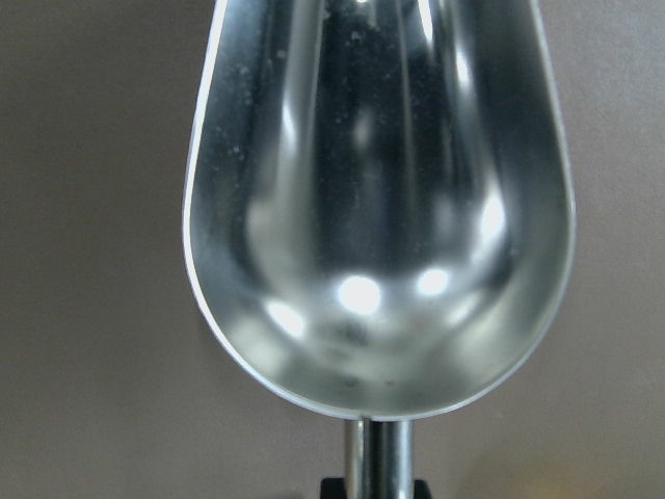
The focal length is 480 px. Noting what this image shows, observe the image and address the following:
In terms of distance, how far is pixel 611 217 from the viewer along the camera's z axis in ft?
0.625

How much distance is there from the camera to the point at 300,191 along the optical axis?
0.488 feet

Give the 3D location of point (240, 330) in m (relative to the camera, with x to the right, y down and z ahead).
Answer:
(-0.027, 0.024, 0.140)

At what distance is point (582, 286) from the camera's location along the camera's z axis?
0.197 metres

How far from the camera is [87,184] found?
0.156 meters

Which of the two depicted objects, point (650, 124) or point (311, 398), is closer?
point (311, 398)

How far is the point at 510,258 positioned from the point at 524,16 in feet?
0.266

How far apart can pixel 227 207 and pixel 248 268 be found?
20mm

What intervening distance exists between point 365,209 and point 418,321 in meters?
0.038

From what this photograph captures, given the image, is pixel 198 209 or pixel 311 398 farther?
pixel 198 209

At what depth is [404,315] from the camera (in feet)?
0.475

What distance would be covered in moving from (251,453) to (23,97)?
0.150 metres

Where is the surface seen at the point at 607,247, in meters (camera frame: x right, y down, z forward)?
(0.111, 0.000, 0.194)

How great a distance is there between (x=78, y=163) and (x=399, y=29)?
4.34 inches

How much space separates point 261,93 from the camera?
0.146m

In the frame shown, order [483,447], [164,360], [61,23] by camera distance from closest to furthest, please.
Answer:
1. [61,23]
2. [164,360]
3. [483,447]

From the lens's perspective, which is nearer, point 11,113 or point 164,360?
point 11,113

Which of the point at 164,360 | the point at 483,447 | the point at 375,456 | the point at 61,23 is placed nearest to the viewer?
the point at 375,456

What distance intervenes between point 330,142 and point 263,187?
0.025m

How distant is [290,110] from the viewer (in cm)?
14.8

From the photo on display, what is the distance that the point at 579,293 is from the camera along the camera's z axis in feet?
0.648

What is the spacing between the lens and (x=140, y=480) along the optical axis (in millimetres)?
188

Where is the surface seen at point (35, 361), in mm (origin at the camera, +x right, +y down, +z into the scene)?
(-105, 40, 169)
